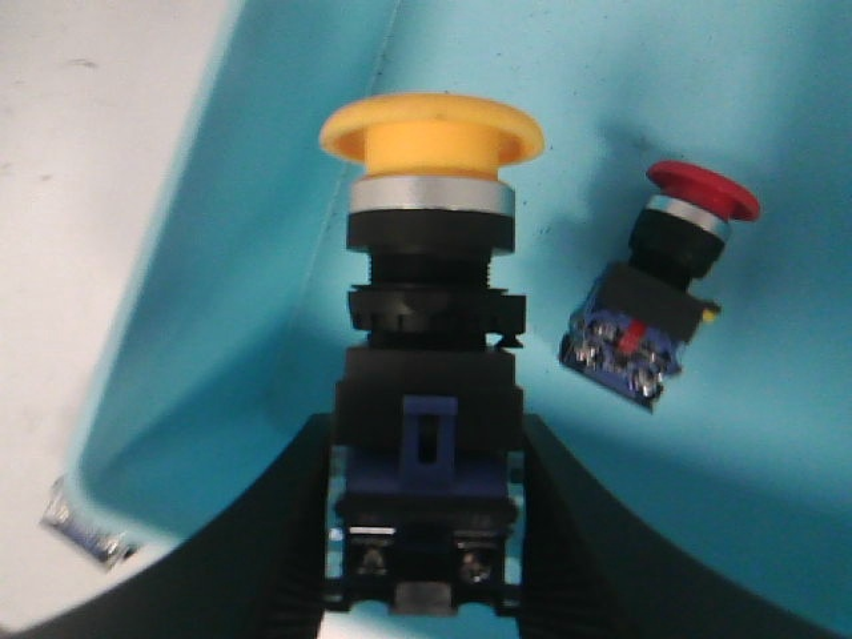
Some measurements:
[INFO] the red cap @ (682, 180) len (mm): 38
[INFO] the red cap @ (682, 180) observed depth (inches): 8.7
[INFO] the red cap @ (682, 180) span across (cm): 1.2
